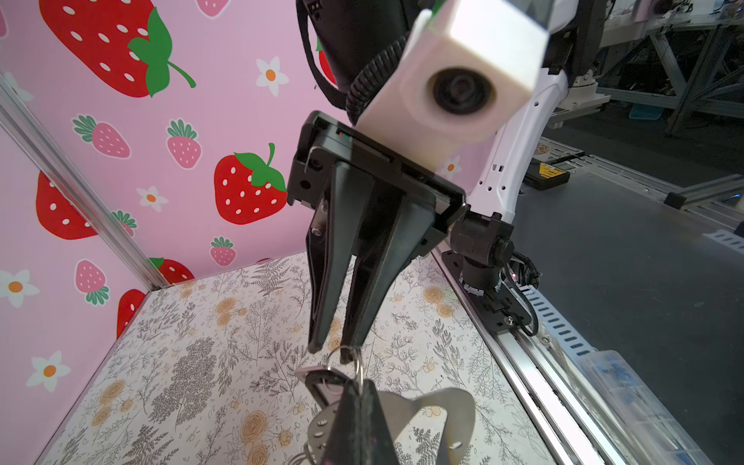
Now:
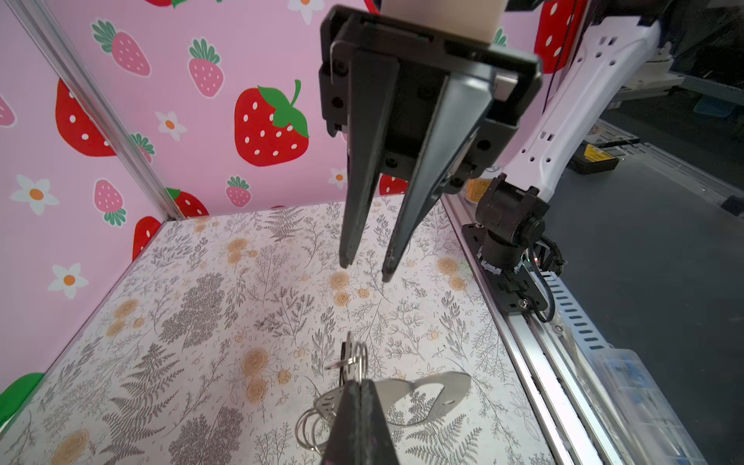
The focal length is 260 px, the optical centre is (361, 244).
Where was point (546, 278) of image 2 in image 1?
[526, 292]
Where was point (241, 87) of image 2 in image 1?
[219, 156]
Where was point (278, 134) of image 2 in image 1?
[257, 192]
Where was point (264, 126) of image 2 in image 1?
[244, 187]
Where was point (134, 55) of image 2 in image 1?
[114, 141]
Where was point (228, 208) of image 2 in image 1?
[214, 269]
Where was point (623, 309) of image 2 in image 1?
[599, 310]
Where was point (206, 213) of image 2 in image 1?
[191, 277]
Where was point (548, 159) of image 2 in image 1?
[503, 187]
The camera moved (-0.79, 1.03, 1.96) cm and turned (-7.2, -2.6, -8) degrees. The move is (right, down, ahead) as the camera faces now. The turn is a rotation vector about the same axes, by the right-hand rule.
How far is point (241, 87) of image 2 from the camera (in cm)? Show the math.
Match in image 1: (219, 156)
Lens distortion: small, but non-square pixels can throw off triangulation
Estimated depth ≈ 54.9 cm
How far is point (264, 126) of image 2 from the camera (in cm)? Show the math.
Match in image 1: (244, 187)
Lens distortion: small, but non-square pixels can throw off triangulation
Estimated depth ≈ 60.0 cm
